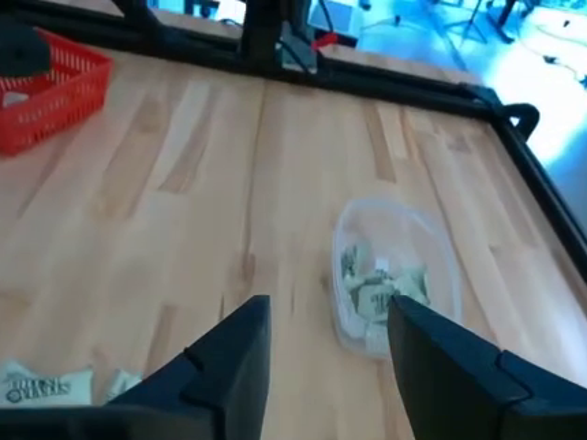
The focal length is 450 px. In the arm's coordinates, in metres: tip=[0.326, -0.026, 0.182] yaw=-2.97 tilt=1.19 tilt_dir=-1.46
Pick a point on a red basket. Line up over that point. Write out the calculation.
Red basket: pixel (64, 93)
Where the gripper would land: below the picture
Gap right in the picture ≈ -0.221 m
Gap up in the picture ≈ 0.351 m
Picture right, in the arm's axes = (cos(yaw), sin(yaw)) = (cos(-2.97), sin(-2.97)) = (-0.985, -0.171)
Picture up, in the arm's axes = (-sin(yaw), cos(yaw)) = (0.171, -0.985)
Move = gap right × picture right + gap up × picture up = -0.221 × (-0.985, -0.171) + 0.351 × (0.171, -0.985) = (0.278, -0.308) m
New position = tip + move = (0.326, -0.026) + (0.278, -0.308) = (0.604, -0.334) m
Length of the move = √(0.278² + (-0.308)²) = 0.415 m
Lined up before the move (within 0.02 m)? 0.415 ≥ 0.02, so no
